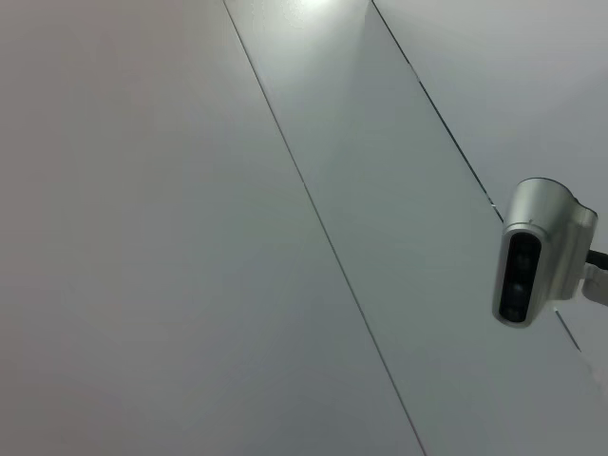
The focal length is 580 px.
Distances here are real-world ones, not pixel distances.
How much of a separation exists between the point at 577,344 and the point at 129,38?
29.76 inches

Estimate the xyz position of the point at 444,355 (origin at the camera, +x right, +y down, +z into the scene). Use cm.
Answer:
(17.6, 15.1, 70.0)

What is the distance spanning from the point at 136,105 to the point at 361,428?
411 mm

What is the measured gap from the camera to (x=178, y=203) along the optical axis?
0.593m

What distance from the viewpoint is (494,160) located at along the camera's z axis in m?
0.947

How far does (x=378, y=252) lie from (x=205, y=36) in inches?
14.12

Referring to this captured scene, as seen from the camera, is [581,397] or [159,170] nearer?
[159,170]

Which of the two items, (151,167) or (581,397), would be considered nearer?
(151,167)

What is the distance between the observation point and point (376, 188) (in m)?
0.805

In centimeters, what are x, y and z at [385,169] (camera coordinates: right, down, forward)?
(12.7, -8.9, 84.0)

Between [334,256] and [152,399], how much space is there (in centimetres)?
28.8

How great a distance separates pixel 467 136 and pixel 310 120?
1.060 ft

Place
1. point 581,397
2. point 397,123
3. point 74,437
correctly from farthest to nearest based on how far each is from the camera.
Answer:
point 397,123
point 581,397
point 74,437

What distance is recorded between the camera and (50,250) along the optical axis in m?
0.492

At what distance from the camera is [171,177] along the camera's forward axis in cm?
60.6

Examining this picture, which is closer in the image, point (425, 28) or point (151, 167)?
point (151, 167)

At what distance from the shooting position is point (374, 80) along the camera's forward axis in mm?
962

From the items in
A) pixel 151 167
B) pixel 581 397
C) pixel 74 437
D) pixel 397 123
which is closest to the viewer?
pixel 74 437

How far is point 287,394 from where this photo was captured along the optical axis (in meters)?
0.547

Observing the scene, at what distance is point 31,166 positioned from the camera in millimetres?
521

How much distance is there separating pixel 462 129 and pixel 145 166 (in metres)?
0.593

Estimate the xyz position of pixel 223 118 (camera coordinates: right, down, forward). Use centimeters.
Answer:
(-8.9, -13.6, 69.8)

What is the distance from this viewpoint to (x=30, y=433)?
0.411 m
